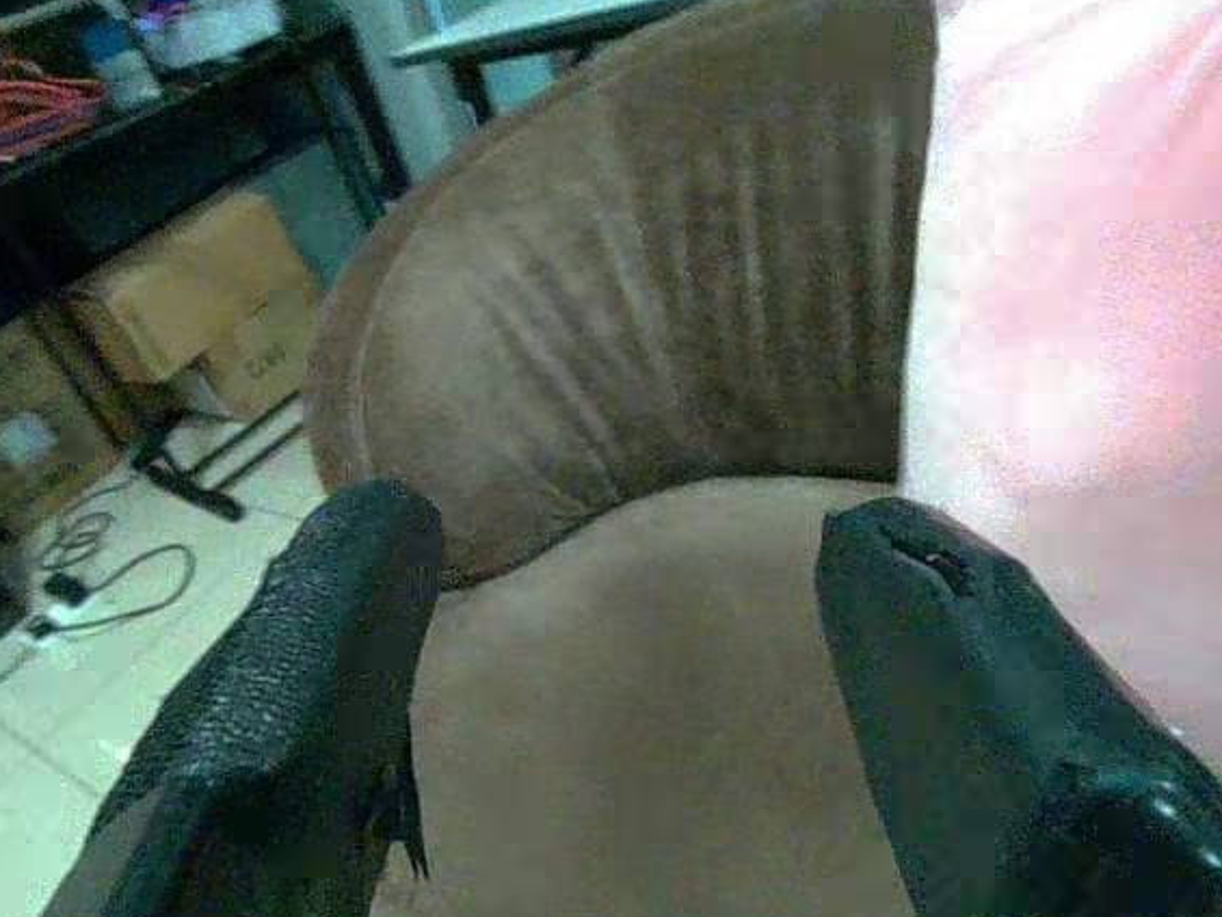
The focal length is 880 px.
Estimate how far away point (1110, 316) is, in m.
0.37
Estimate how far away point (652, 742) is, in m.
0.54
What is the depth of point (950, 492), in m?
0.45
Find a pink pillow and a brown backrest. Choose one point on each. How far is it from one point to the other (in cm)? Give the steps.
Pink pillow: pixel (1071, 370), depth ≈ 38.6 cm
Brown backrest: pixel (643, 290), depth ≈ 71.7 cm
Difference in the image plane ≈ 18.4 cm
Depth difference = 71.7 - 38.6 = 33.1 cm
Total distance = √(difference in the image plane² + depth difference²) = √(18.4² + 33.1²) = 37.9 cm
